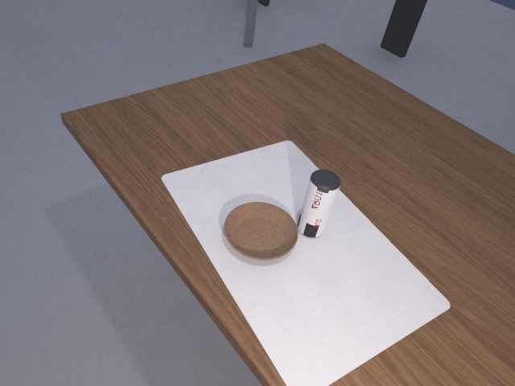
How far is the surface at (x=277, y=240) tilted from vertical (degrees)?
90
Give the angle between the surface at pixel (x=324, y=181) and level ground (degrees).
1
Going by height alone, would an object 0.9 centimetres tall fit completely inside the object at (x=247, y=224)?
yes
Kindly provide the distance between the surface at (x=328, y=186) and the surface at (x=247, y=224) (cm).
18.1
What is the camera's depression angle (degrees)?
44
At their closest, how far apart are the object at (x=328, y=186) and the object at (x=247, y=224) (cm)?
0.8
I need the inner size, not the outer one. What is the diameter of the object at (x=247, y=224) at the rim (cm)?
13.2
